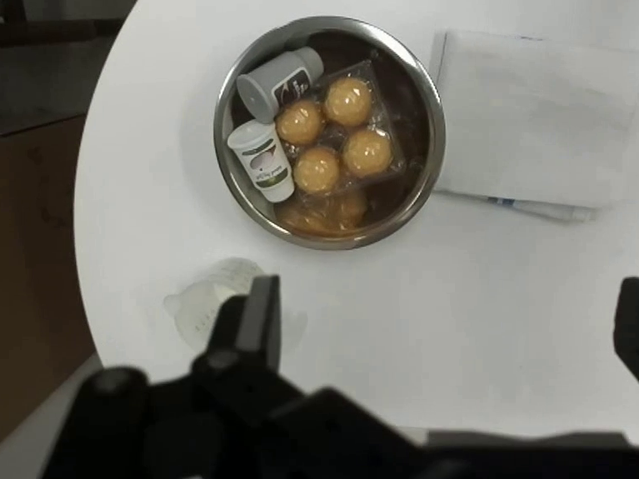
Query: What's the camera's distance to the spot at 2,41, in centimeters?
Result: It's 115.9cm away.
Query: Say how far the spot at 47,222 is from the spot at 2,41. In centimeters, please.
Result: That's roughly 37.7cm.
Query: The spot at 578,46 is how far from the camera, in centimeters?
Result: It's 51.1cm away.
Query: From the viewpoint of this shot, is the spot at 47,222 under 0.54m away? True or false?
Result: false
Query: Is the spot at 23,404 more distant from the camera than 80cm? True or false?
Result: true
